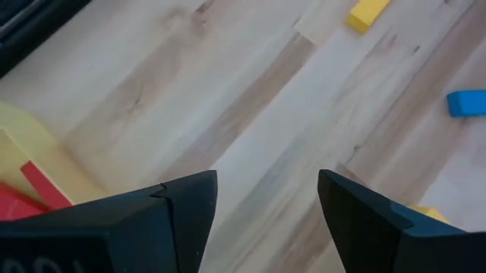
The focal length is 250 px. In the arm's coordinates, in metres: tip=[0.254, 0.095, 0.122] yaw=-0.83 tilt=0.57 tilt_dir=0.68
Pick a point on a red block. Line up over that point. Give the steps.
Red block: at (19, 208)
Spot straight below the gripper: (251, 189)
Gap right in the image ≈ -0.201 m
Gap up in the image ≈ -0.017 m
Image right, in the arm's axes = (cos(yaw), sin(yaw)) = (cos(-0.83), sin(-0.83)) = (0.675, -0.738)
Image up, in the arm's axes = (-sin(yaw), cos(yaw)) = (0.738, 0.675)
Move = gap right · image right + gap up · image up = -0.201 · (0.675, -0.738) + (-0.017) · (0.738, 0.675) = (-0.148, 0.137) m
Target = tip + move = (0.254, 0.095) + (-0.148, 0.137) = (0.106, 0.232) m
Distance to move = √((-0.148)² + 0.137²) = 0.202 m
Lined up already (within 0.02 m)? 0.202 ≥ 0.02, so no
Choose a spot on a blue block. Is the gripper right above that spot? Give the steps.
Blue block: at (466, 101)
Spot straight below the gripper: (251, 189)
Gap right in the image ≈ 0.218 m
Gap up in the image ≈ 0.085 m
Image right, in the arm's axes = (cos(yaw), sin(yaw)) = (cos(-0.83), sin(-0.83)) = (0.675, -0.738)
Image up, in the arm's axes = (-sin(yaw), cos(yaw)) = (0.738, 0.675)
Move = gap right · image right + gap up · image up = 0.218 · (0.675, -0.738) + 0.085 · (0.738, 0.675) = (0.210, -0.104) m
Target = tip + move = (0.254, 0.095) + (0.210, -0.104) = (0.464, -0.009) m
Distance to move = √(0.210² + (-0.104)²) = 0.234 m
Lined up (within 0.02 m)? 0.234 ≥ 0.02, so no
